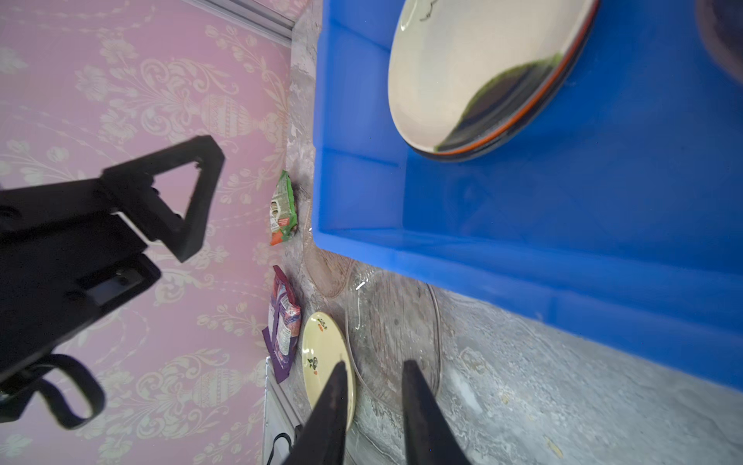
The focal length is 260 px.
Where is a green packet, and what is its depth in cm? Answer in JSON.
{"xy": [282, 202], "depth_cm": 51.2}
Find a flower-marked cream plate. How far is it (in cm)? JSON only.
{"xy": [323, 343], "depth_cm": 40.0}
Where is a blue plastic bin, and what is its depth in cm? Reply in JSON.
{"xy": [584, 228], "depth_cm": 14.9}
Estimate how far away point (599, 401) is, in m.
0.147
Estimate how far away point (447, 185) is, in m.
0.223
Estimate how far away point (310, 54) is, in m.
0.470
